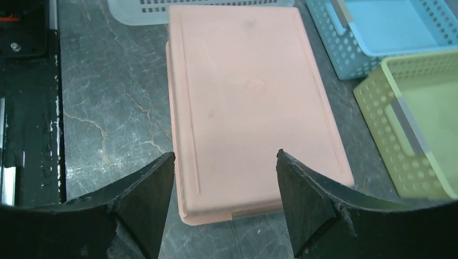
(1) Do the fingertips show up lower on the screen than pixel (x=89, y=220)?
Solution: No.
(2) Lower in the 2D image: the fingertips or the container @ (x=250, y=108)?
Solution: The fingertips are lower in the 2D image.
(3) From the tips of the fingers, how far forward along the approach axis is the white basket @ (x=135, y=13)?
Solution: Close to 30.9 cm.
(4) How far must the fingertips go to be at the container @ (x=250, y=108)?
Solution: Approximately 13.4 cm.
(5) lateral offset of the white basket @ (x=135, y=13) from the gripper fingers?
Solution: Probably 15.0 cm to the left.
